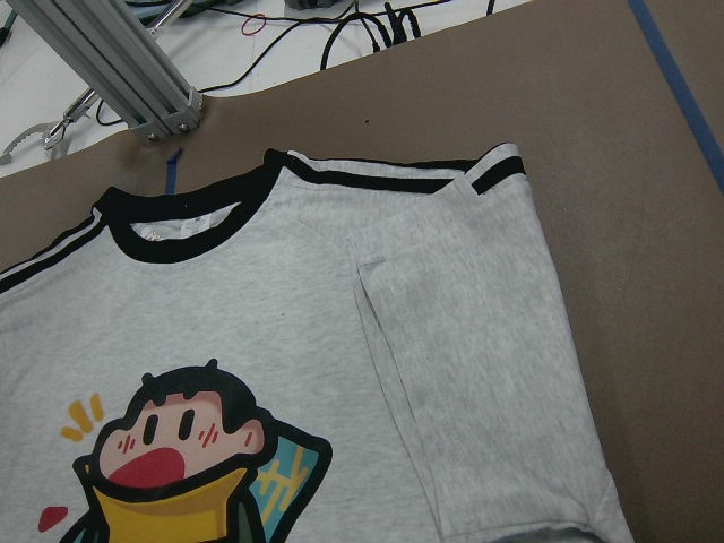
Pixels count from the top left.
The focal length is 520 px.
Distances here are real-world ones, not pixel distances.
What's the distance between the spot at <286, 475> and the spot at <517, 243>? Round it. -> 19 cm
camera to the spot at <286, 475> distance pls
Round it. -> 31 cm
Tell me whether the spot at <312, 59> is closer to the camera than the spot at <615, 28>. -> No
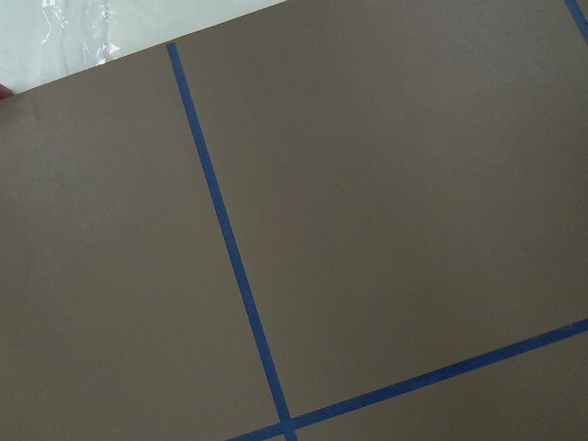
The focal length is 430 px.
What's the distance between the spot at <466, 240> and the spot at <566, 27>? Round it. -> 24 cm
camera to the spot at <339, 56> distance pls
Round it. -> 43 cm
